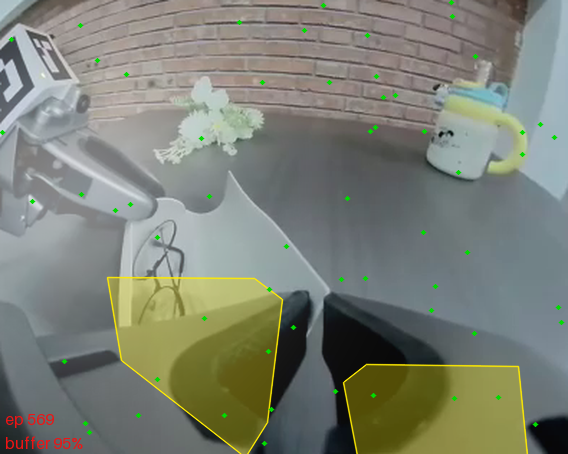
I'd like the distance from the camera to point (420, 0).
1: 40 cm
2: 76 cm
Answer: 1: 40 cm
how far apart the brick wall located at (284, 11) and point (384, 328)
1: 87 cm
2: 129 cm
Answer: 1: 87 cm
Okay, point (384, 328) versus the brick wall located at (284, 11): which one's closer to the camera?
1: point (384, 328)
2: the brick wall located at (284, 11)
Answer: 1: point (384, 328)
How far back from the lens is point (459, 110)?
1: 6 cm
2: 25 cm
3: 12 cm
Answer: 2: 25 cm
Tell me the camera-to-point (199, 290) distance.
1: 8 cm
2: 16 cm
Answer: 2: 16 cm
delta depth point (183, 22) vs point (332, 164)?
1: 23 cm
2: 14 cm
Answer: 1: 23 cm
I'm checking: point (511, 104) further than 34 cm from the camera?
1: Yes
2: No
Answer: 1: Yes
